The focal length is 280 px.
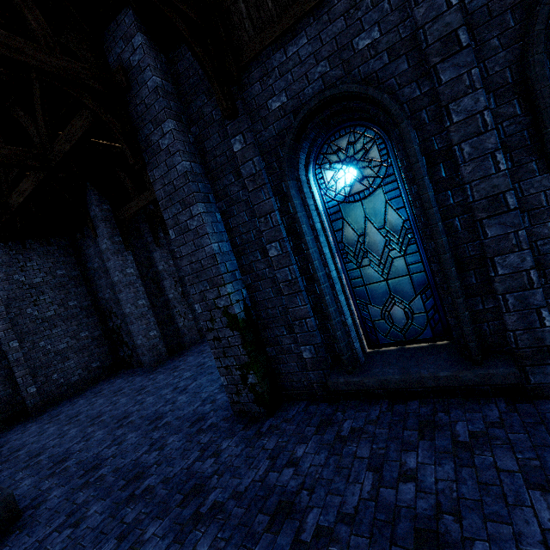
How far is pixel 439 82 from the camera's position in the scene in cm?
332

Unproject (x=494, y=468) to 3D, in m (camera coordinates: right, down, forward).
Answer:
(2.25, 1.99, 2.82)

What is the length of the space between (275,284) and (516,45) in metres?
4.29

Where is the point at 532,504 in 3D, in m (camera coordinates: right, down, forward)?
(2.26, 2.01, 2.41)

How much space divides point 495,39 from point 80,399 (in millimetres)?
15036

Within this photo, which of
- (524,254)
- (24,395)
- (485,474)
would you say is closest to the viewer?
(485,474)

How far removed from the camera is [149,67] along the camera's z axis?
190 inches

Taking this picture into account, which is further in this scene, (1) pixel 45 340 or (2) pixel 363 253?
(1) pixel 45 340

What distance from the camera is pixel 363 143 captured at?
14.0ft

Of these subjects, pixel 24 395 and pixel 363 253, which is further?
pixel 24 395

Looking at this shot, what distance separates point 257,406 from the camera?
524cm

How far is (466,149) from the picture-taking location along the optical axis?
3330mm

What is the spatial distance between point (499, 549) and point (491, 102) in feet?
14.3

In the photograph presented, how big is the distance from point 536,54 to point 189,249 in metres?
5.22

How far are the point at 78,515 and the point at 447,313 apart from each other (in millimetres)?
6285

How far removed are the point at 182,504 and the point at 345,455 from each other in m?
2.31

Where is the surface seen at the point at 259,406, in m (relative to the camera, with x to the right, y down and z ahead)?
(-0.28, 2.50, 5.21)

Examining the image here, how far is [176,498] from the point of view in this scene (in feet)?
12.8

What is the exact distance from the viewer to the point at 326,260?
4457mm

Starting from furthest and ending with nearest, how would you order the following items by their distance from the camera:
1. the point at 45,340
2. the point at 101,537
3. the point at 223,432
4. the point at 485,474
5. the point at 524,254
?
the point at 45,340 > the point at 223,432 > the point at 101,537 > the point at 524,254 > the point at 485,474

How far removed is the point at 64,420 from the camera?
8.99 m

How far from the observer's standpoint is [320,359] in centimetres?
488

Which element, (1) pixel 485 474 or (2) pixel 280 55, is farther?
(2) pixel 280 55
